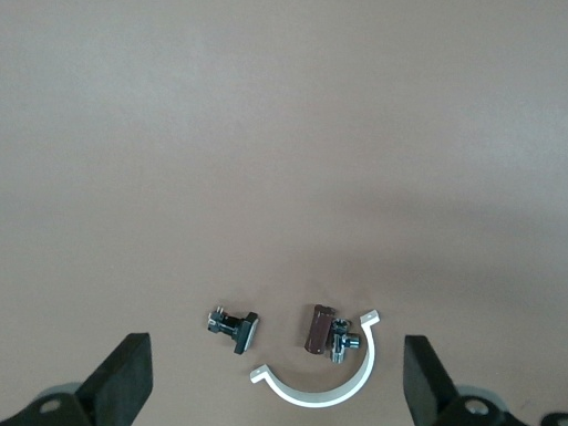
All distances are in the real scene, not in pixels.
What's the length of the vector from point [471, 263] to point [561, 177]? approximately 0.170 meters
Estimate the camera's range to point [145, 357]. approximately 0.152 meters
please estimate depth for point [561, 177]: approximately 0.565 meters
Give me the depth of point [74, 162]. approximately 0.580 meters
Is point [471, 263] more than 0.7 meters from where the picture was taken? no
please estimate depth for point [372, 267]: approximately 0.594 meters
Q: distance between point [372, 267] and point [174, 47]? approximately 0.394 meters
